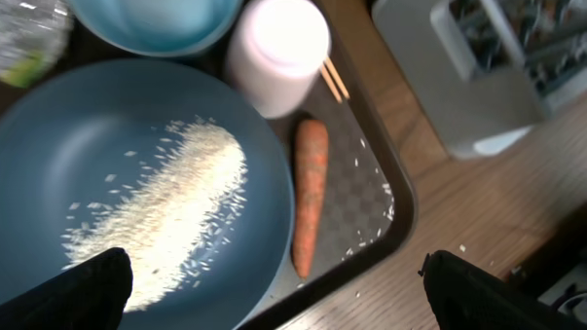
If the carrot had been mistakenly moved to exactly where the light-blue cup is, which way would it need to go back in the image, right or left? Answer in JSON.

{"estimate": "right"}

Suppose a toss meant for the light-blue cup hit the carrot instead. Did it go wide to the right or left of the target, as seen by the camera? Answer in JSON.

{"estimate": "right"}

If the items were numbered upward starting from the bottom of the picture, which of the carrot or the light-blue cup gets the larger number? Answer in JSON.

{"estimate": "the light-blue cup"}

